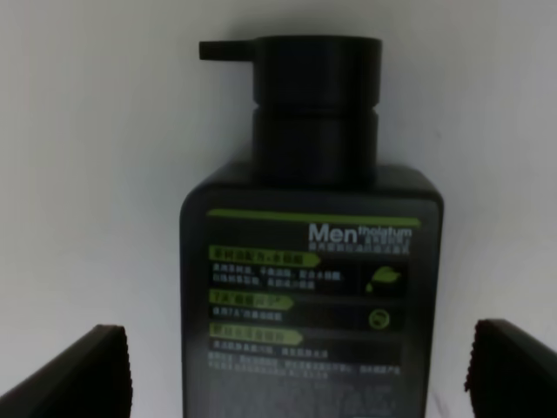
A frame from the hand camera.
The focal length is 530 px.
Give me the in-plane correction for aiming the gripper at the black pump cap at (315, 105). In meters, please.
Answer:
0.004 m to the right, 0.050 m up
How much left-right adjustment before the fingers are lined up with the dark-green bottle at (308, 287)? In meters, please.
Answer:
0.003 m to the right
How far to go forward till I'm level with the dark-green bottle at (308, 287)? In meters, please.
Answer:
0.008 m
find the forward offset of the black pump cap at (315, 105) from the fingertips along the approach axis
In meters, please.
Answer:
0.023 m
